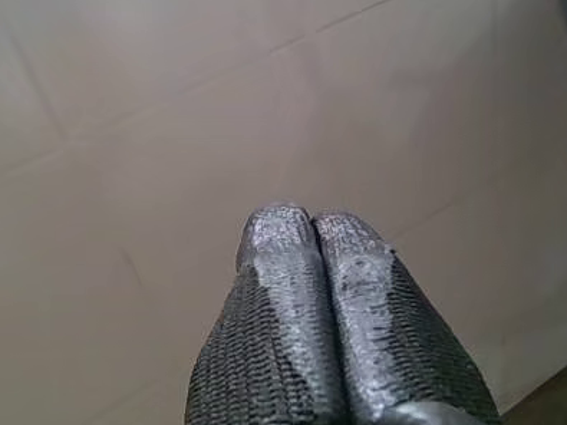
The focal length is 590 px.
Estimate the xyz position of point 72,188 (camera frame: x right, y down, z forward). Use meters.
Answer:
(-0.147, -0.017, 0.402)

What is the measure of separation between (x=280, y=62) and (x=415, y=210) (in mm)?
236

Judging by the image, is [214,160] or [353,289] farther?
[214,160]

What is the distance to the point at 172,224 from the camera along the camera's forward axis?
0.457 metres

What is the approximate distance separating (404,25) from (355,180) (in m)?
0.141

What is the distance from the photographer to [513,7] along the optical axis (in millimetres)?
521

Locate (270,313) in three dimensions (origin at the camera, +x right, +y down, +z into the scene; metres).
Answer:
(-0.002, 0.011, 0.066)

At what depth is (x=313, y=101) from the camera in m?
0.465

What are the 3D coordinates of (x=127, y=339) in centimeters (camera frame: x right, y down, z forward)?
(-13.1, 10.5, 49.0)

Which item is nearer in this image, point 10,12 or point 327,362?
point 327,362

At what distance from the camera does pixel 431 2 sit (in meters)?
0.475

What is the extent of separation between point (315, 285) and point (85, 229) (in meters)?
0.382

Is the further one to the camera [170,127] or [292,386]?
[170,127]

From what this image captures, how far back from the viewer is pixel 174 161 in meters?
0.431

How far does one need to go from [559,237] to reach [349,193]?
407 millimetres

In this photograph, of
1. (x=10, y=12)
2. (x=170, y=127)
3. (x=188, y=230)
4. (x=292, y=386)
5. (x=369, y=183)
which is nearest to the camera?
(x=292, y=386)

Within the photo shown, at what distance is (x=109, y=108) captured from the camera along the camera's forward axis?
1.272 feet

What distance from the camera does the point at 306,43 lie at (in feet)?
1.432

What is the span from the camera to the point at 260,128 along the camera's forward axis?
453 millimetres

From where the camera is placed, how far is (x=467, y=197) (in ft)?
2.082

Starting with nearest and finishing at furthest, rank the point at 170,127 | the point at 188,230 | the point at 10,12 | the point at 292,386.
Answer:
the point at 292,386, the point at 10,12, the point at 170,127, the point at 188,230

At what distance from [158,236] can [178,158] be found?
0.217 feet

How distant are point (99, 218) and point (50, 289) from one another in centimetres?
6.5
